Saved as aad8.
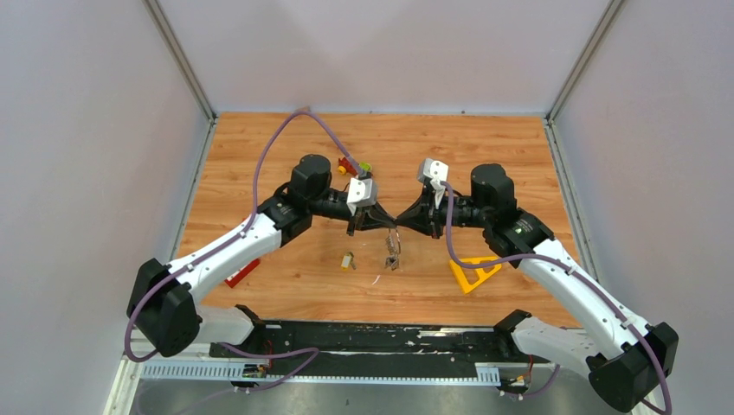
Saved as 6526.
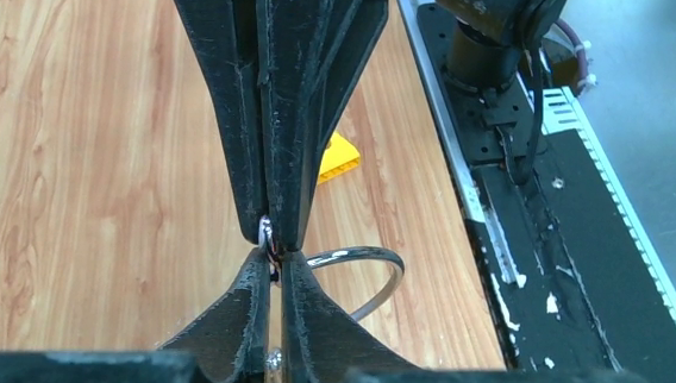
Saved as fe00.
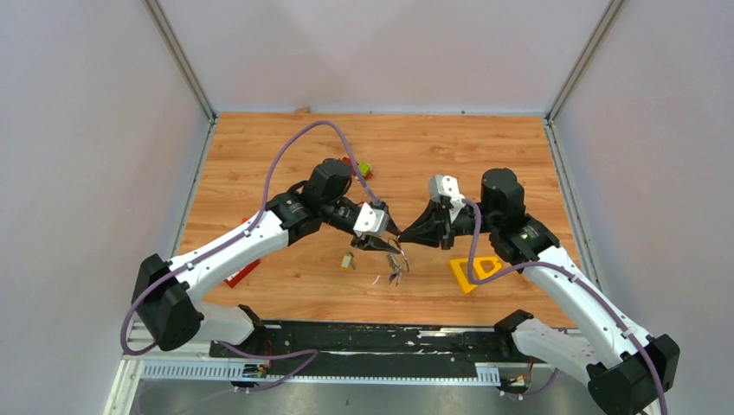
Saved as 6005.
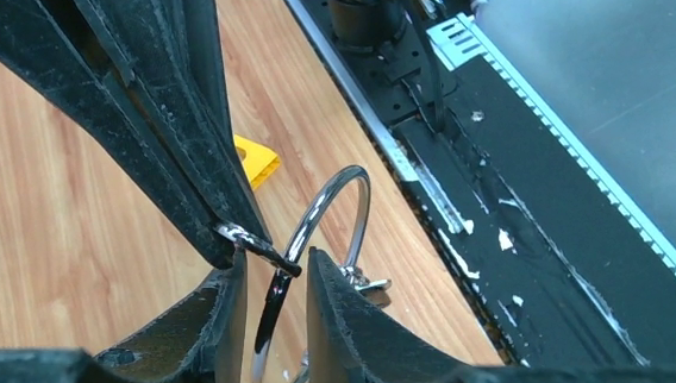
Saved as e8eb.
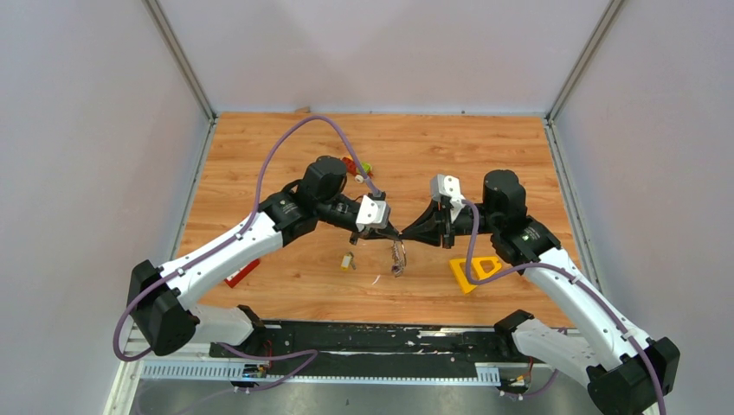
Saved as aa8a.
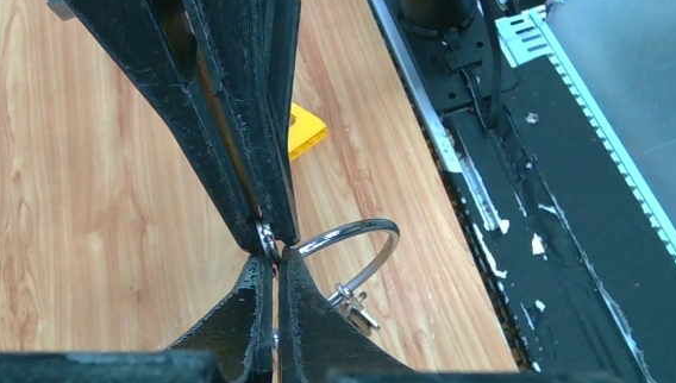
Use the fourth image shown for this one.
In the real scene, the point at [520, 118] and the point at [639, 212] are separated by 11 cm, point to point.
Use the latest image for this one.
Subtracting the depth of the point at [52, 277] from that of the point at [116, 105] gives 7 cm.
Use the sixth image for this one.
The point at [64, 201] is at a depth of 44 cm.
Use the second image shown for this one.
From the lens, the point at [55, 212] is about 42 cm away.
